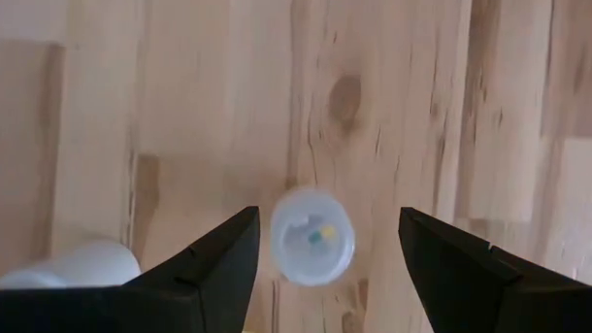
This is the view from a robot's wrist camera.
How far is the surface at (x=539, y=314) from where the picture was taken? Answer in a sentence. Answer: The surface at (x=539, y=314) sits about 0.050 m away.
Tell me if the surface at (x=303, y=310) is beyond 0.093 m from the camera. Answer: yep
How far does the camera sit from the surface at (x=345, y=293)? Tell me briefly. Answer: 0.170 m or so.
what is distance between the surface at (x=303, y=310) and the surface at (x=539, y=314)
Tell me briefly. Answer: Roughly 0.136 m in a straight line.
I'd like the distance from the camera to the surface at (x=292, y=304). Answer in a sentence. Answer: I'd say 0.170 m.
